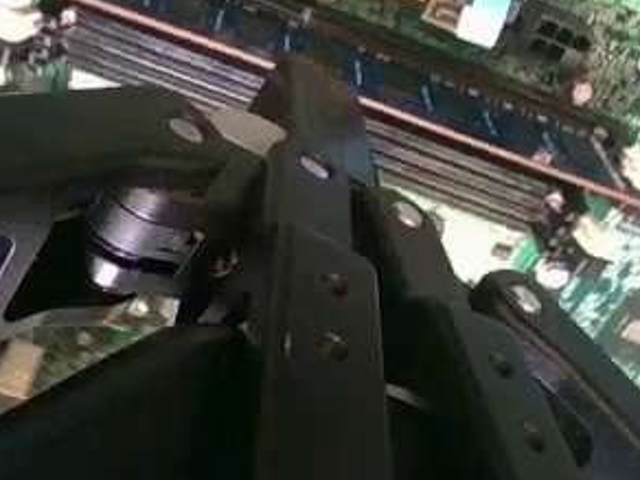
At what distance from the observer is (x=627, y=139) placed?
21.6 cm

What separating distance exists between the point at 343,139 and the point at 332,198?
0.03 meters

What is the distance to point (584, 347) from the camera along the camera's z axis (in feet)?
0.38

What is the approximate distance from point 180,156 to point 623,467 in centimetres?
6.2

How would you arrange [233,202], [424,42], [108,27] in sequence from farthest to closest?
[424,42] > [108,27] > [233,202]

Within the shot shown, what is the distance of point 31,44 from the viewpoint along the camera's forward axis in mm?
190

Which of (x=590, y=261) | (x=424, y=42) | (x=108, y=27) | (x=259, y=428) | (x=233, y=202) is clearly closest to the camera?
(x=259, y=428)

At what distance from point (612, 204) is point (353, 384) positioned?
15.7cm

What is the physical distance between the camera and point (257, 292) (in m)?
0.09

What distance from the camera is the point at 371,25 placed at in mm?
201

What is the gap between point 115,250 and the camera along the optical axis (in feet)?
0.35

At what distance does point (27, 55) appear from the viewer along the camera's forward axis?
0.631ft

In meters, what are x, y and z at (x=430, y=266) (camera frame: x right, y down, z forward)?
(0.014, 0.003, 0.114)

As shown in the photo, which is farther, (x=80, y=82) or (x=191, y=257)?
(x=80, y=82)

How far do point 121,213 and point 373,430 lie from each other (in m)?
0.04

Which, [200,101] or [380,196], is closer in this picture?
[380,196]

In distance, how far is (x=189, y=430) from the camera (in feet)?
0.25

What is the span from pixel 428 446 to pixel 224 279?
33 mm

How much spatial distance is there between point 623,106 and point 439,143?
0.160 ft

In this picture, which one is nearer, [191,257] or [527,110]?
[191,257]

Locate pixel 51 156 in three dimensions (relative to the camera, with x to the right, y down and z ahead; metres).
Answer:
(-0.028, -0.009, 0.090)

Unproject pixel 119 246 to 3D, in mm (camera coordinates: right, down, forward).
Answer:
(-25, 1, 107)

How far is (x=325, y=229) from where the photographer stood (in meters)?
0.10
